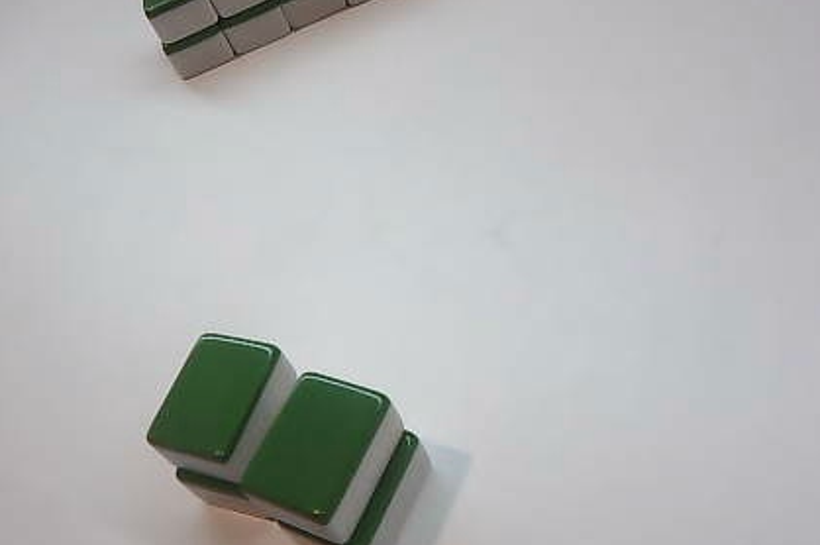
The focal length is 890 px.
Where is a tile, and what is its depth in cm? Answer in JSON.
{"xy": [314, 471], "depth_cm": 25.9}
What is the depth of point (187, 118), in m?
0.462
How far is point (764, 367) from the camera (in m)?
0.279
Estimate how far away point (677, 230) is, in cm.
31.9
